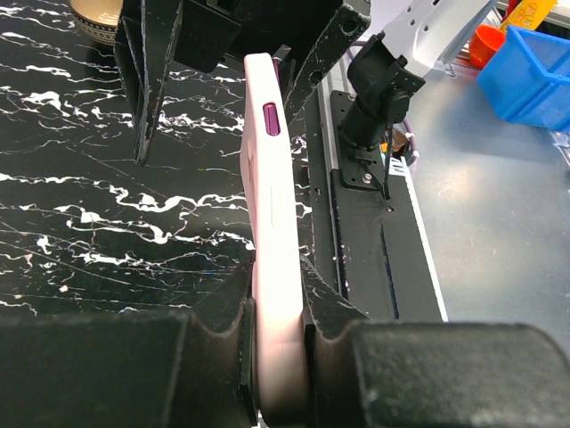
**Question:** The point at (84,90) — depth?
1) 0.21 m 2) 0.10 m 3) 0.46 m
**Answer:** 3

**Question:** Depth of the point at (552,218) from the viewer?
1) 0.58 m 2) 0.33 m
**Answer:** 1

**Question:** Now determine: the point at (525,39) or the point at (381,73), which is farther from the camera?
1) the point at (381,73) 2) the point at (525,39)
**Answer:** 2

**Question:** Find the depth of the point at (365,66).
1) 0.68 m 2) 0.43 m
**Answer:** 2

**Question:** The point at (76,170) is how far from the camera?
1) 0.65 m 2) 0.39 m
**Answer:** 2

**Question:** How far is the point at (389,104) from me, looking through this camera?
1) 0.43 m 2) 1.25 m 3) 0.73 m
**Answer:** 1

